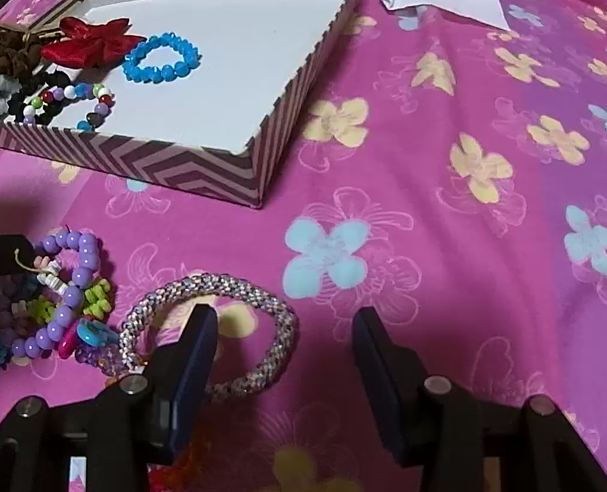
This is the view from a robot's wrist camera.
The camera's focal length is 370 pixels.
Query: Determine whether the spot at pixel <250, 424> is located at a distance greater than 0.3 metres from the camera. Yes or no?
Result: No.
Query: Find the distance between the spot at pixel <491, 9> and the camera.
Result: About 23.4 centimetres from the camera.
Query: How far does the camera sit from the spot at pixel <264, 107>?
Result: About 19.2 centimetres.
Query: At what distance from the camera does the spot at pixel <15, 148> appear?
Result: The camera is 19.3 centimetres from the spot at pixel <15, 148>.
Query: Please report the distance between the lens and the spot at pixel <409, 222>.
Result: Close to 15.1 centimetres.
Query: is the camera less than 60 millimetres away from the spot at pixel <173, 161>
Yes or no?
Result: No.
